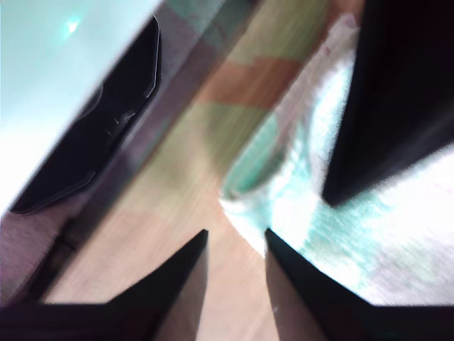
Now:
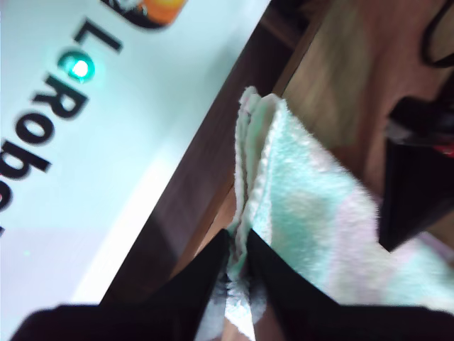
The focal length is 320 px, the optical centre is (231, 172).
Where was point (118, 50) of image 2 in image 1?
out of view
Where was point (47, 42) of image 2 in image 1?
out of view
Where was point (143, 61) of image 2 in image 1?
out of view
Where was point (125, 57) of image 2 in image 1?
out of view
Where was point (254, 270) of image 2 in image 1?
on the gripper
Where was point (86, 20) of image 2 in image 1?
out of view
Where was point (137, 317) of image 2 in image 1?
on the gripper
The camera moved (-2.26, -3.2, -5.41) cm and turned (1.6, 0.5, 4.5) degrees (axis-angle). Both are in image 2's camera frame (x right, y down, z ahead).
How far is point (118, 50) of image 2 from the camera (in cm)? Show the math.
Same point in image 1: out of view, so can't triangulate
Depth by eye ≈ 16.8 cm
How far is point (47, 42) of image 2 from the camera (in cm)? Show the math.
Same point in image 1: out of view, so can't triangulate
Depth by eye ≈ 15.6 cm
